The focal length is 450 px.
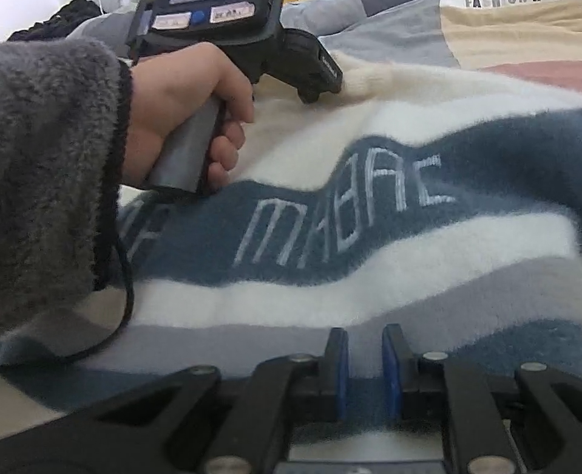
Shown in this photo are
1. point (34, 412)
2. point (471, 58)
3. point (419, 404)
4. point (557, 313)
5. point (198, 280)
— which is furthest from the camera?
point (471, 58)

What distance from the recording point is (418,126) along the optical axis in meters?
0.256

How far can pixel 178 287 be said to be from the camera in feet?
0.783

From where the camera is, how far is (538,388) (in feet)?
0.242

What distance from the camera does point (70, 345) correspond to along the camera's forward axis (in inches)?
8.51

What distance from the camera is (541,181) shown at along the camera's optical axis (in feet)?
0.611

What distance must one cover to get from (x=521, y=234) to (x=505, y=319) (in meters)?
0.041

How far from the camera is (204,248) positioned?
0.262 m

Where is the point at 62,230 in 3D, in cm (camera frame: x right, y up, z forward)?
(-9.9, 0.3, 17.7)

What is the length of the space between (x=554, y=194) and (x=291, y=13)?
623mm

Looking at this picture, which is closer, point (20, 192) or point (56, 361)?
point (20, 192)

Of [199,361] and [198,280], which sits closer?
[199,361]

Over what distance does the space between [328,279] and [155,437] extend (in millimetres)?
150

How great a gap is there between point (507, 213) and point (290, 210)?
13.7 centimetres

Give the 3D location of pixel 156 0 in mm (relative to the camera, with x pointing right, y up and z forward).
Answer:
(-100, 163, 278)

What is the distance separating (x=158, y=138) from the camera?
0.831 feet

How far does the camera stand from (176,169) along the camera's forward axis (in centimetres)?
26.4

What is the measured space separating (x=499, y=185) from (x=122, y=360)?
0.200 m

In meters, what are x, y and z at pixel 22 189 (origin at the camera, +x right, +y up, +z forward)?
(-0.108, 0.018, 0.157)

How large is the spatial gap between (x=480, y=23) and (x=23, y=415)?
643 mm

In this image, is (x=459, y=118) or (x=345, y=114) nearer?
(x=459, y=118)

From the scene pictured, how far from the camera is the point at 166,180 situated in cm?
26.2

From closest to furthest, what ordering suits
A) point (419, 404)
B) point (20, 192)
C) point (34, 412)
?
point (419, 404) < point (20, 192) < point (34, 412)
